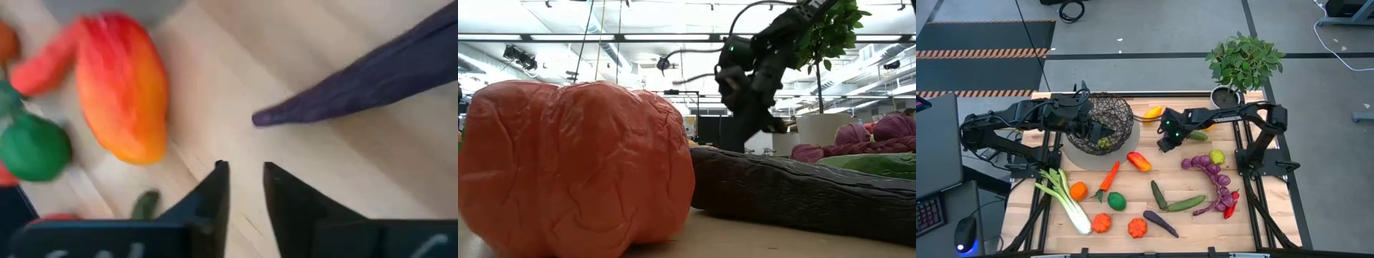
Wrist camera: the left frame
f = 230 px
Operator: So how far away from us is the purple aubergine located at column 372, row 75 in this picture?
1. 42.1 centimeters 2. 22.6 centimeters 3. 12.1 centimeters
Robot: 3
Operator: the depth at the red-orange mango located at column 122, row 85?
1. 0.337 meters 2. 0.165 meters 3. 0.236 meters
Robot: 2
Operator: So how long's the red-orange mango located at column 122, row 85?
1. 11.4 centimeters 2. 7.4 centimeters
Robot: 1
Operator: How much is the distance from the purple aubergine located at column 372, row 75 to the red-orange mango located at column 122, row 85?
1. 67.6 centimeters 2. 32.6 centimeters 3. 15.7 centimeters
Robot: 3
